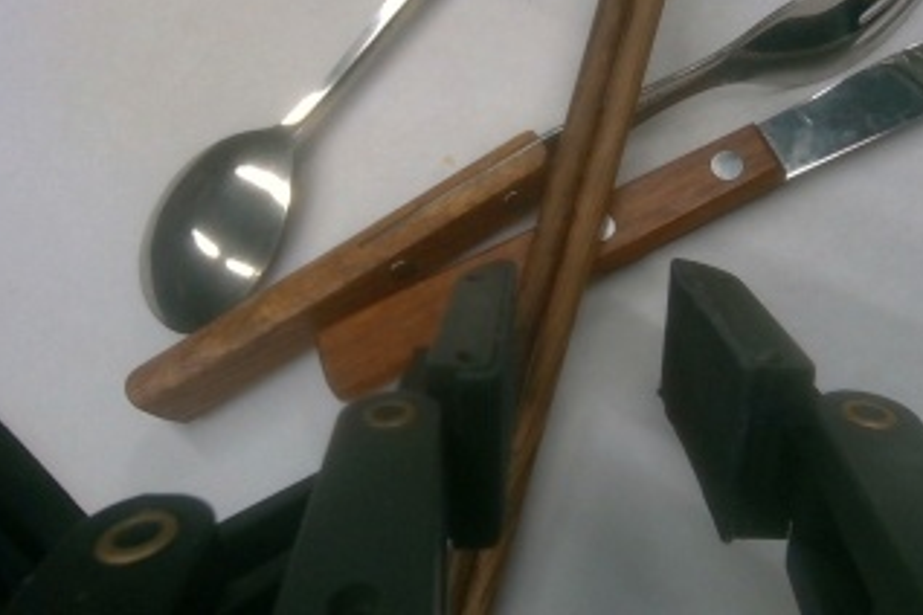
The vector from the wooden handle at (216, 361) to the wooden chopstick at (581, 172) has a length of 0.08 m.
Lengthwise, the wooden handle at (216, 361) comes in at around 0.10 m.
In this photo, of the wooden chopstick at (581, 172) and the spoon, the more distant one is the spoon.
